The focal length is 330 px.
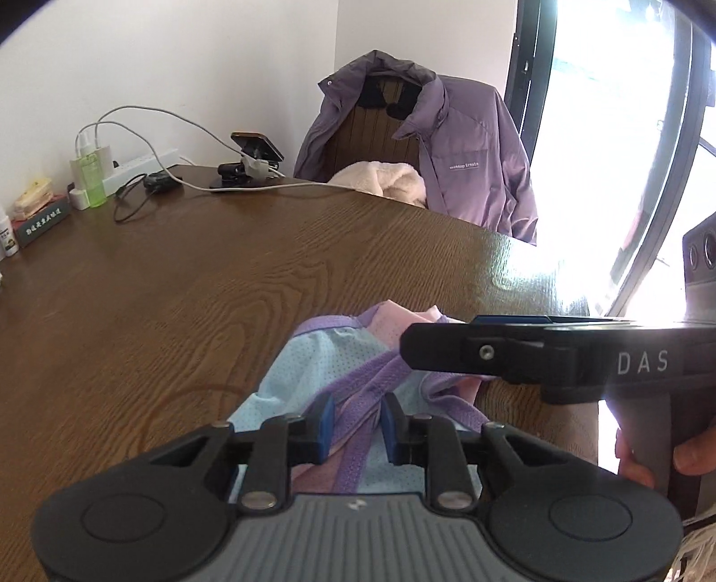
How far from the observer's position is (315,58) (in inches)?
32.14

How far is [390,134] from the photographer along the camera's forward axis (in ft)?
2.21

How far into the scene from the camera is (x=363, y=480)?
140mm

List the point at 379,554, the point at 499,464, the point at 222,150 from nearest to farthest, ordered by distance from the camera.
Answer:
1. the point at 379,554
2. the point at 499,464
3. the point at 222,150

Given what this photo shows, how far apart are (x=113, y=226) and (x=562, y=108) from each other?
119.3cm

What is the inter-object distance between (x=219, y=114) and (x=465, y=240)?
0.70 m

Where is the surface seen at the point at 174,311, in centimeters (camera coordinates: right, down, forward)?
(-13.3, -0.9, 21.5)

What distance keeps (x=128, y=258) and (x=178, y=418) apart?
0.20 meters

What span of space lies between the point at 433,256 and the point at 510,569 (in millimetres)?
275

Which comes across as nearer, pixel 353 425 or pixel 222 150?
pixel 353 425

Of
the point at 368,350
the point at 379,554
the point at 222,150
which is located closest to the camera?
the point at 379,554

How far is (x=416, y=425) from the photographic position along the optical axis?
10.3 centimetres

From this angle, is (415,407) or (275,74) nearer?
(415,407)

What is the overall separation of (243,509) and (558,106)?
1.21 metres

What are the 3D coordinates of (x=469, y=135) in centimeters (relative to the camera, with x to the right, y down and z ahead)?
(23.1, -39.2, 58.5)

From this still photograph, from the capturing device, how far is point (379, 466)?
145 mm

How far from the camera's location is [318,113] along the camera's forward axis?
0.96m

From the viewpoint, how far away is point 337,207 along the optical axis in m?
0.35

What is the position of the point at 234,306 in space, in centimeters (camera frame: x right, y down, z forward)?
(-8.7, -1.2, 22.3)

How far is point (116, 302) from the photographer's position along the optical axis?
0.716 ft

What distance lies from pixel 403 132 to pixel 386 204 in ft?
1.25

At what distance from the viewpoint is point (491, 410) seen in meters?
0.17

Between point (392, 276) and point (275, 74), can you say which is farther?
point (275, 74)
